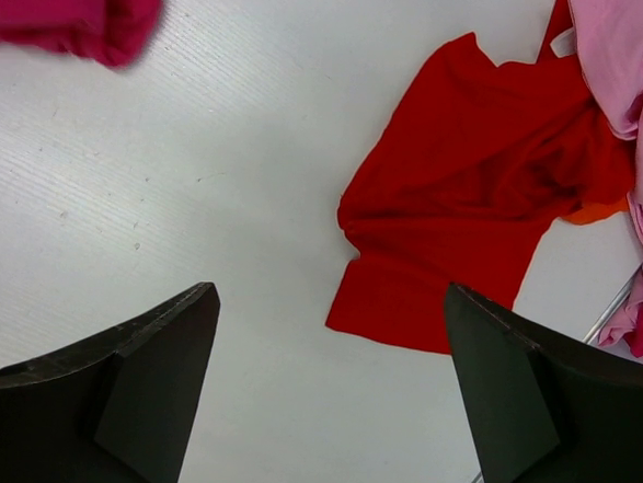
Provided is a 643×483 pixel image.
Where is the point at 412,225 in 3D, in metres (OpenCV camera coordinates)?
(0.068, -0.012, 0.324)

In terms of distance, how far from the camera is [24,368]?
0.259 feet

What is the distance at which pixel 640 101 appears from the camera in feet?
0.99

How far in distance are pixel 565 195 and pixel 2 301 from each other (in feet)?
1.45

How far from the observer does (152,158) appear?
1.003 feet

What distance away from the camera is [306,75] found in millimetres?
308

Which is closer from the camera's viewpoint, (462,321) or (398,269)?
(462,321)

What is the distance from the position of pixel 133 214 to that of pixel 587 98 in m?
0.34

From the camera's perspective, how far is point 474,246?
36.4cm

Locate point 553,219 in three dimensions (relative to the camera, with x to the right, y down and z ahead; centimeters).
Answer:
(19.6, -1.8, 35.8)

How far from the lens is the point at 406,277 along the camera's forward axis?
352 millimetres

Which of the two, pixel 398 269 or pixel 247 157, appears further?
pixel 398 269

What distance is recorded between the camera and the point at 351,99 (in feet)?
1.04

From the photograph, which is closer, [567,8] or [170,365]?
[170,365]

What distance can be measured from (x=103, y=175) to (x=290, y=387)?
0.744 ft

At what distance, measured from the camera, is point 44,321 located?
0.32 meters

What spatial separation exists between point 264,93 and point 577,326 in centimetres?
36.4

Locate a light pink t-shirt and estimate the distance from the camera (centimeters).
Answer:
[628, 70], 27.8 centimeters

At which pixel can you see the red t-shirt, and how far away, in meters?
(474,192), 0.343 meters
